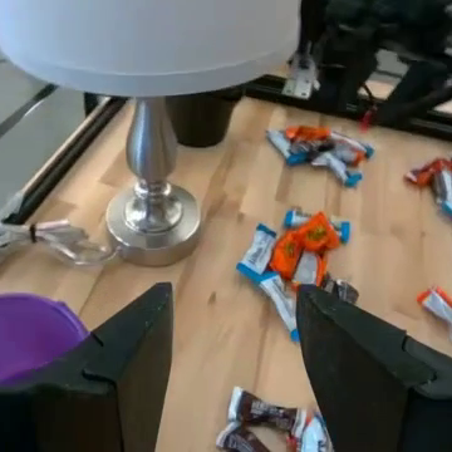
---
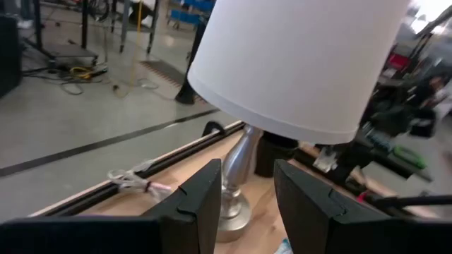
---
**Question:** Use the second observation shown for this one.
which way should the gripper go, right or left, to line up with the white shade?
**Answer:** Right.

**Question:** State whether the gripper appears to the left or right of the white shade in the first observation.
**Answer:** Right.

